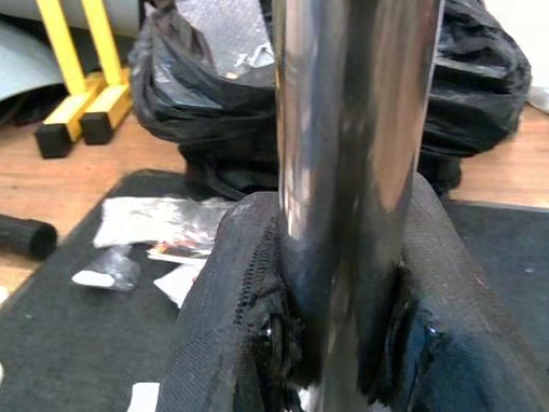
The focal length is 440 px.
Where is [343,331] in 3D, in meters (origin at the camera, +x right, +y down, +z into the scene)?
(0.010, 0.018, 0.064)

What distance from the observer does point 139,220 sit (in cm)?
61.7

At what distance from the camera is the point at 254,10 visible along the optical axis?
66.7 centimetres

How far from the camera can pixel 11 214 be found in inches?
27.94

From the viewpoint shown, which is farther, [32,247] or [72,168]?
[72,168]

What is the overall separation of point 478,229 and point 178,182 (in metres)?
0.470

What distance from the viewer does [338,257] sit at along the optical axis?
59 mm

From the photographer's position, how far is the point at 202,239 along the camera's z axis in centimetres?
55.8

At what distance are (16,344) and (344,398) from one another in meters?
0.510

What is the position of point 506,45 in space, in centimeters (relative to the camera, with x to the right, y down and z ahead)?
(27.1, -18.7, 50.3)

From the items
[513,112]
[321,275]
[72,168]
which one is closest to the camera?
[321,275]

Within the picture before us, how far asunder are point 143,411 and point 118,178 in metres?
0.476

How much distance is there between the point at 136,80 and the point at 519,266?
1.734 feet

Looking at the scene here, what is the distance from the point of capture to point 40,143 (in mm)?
830

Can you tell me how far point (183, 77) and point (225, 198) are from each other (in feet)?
0.578

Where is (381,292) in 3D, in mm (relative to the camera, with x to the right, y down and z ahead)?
(15, 12, 63)

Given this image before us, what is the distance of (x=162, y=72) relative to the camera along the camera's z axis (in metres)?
0.481

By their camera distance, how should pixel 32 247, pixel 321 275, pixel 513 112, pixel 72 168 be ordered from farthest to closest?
pixel 72 168 > pixel 32 247 > pixel 513 112 > pixel 321 275

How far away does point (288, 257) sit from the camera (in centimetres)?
6.3

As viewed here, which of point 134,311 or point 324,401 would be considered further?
point 134,311

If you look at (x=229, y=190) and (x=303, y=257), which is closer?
(x=303, y=257)

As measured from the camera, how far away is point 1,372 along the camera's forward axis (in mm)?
446

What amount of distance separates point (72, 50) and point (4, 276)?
0.522 m
